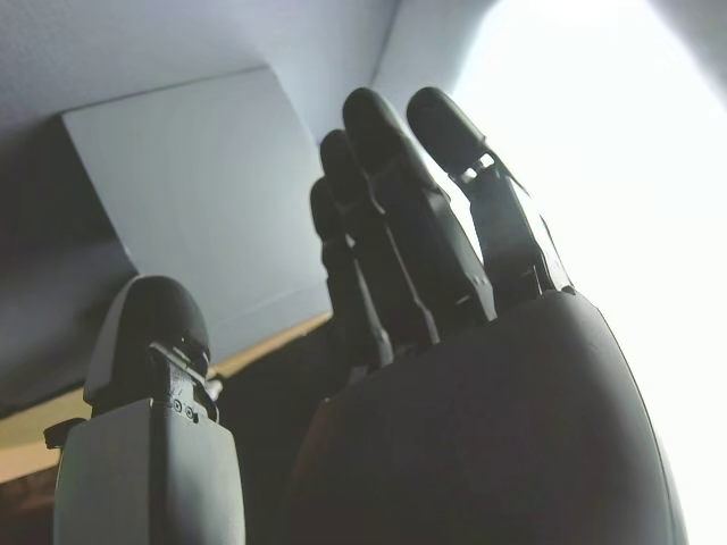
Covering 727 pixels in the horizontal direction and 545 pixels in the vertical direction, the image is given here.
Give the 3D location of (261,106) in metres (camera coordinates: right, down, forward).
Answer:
(-0.093, -0.134, 0.273)

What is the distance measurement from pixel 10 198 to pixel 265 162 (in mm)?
192

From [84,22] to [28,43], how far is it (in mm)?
30

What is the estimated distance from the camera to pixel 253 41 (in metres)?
0.260

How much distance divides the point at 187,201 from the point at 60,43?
101 mm

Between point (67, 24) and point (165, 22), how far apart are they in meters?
0.049

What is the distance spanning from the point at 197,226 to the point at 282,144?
0.086 metres

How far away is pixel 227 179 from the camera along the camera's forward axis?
9.84 inches

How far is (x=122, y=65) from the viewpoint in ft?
0.739

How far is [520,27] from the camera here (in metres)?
0.215

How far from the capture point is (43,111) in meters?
0.224

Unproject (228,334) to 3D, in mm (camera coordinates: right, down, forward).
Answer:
(-93, 26, 218)

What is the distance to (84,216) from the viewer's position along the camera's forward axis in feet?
1.070

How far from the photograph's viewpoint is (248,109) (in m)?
0.269

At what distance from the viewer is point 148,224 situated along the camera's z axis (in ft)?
0.740

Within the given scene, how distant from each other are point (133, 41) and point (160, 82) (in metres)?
0.034

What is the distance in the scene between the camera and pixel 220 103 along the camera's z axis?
26.4 cm

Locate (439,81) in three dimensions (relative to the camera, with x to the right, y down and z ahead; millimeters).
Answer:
(40, -164, 294)
